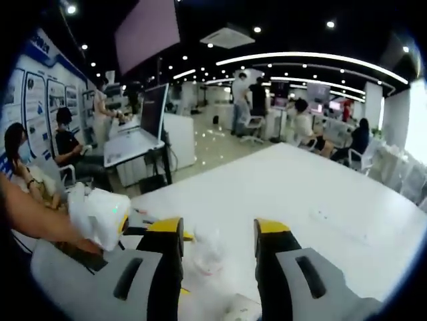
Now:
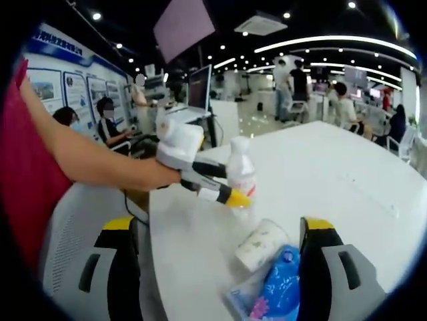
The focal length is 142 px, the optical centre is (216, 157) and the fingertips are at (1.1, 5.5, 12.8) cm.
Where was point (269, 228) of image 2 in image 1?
[247, 305]
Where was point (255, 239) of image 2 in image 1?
[234, 315]
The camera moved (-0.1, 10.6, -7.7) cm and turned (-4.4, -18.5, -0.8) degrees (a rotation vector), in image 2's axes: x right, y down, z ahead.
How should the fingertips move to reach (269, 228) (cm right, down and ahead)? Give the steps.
Same point in image 1: (247, 305)
Lens distortion: too large to triangulate
Depth by eye ≈ 19.2 cm
Right of the camera ≈ 8.4 cm
Down from the camera ≈ 11.1 cm
From the fingertips = (right, down, depth) − fingertips = (8.4, 11.1, 19.2) − (1.1, 5.5, 12.8) = (7.3, 5.6, 6.4) cm
Between the fingers? no
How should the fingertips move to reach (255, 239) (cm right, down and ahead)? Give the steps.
Same point in image 1: (234, 315)
Lens distortion: too large to triangulate
Depth by eye ≈ 18.8 cm
Right of the camera ≈ 6.0 cm
Down from the camera ≈ 12.6 cm
From the fingertips = (right, down, depth) − fingertips = (6.0, 12.6, 18.8) − (1.1, 5.5, 12.8) = (4.9, 7.1, 6.0) cm
Between the fingers? no
